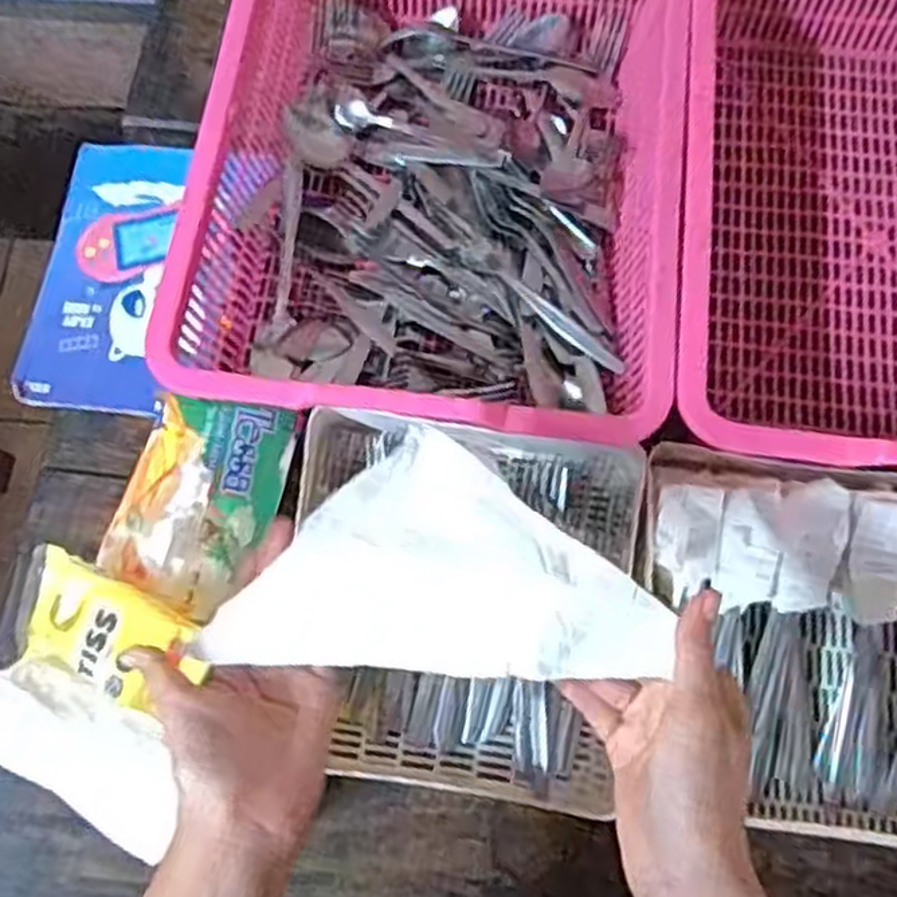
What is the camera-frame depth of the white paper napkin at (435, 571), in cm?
41.9
